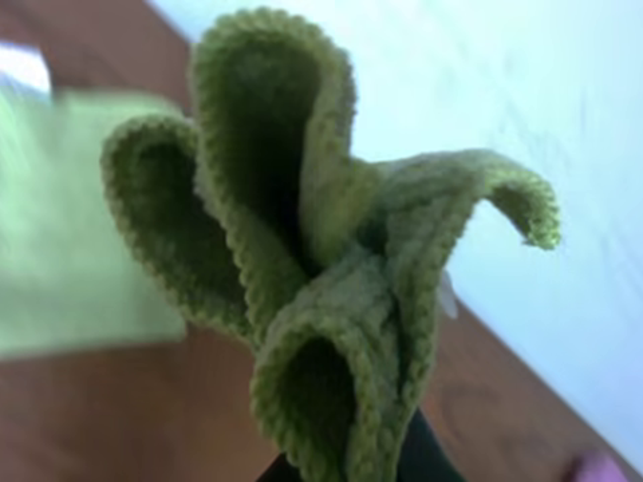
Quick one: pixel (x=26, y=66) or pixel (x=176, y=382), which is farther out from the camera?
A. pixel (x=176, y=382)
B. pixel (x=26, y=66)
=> A
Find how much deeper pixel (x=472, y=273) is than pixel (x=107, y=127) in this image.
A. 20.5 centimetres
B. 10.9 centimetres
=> A
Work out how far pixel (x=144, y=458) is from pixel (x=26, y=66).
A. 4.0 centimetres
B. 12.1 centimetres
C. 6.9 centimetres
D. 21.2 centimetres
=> D
